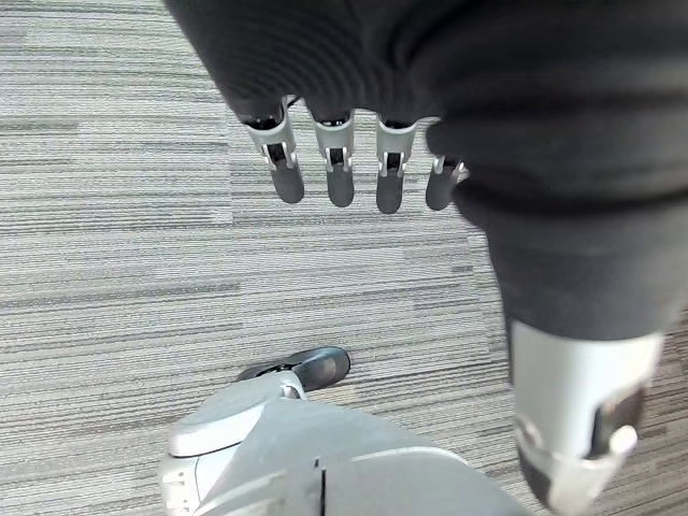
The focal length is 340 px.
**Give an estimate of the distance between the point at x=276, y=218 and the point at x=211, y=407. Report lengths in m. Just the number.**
0.363

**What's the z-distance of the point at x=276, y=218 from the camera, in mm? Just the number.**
597

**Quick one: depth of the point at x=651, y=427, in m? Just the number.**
0.695

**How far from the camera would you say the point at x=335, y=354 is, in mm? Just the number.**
554

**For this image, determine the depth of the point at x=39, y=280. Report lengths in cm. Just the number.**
52.1

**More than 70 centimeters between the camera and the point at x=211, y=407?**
no

